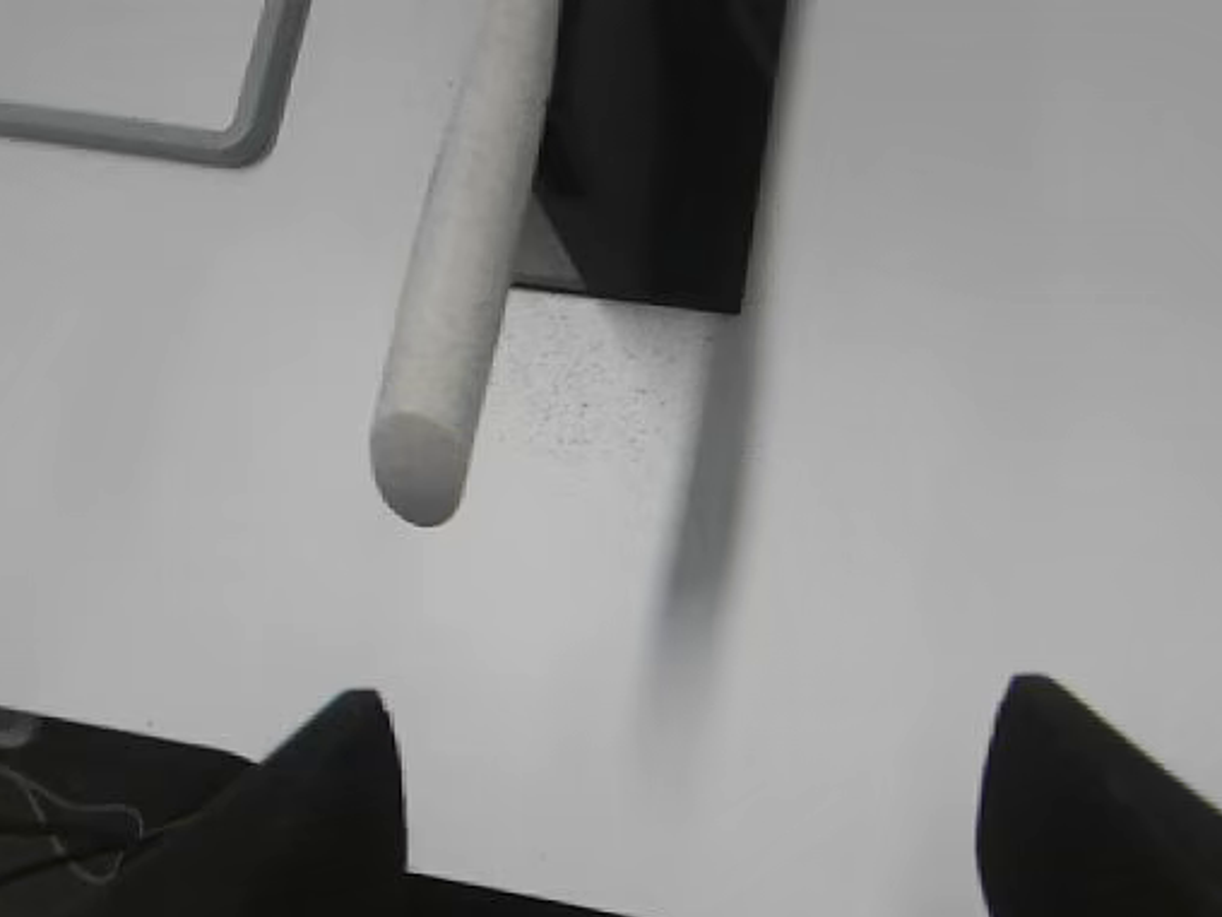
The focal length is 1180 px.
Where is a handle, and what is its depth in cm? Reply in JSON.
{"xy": [479, 186], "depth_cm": 22.7}
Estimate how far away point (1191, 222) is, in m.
0.364
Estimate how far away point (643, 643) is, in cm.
36.0
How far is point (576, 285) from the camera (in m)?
0.375
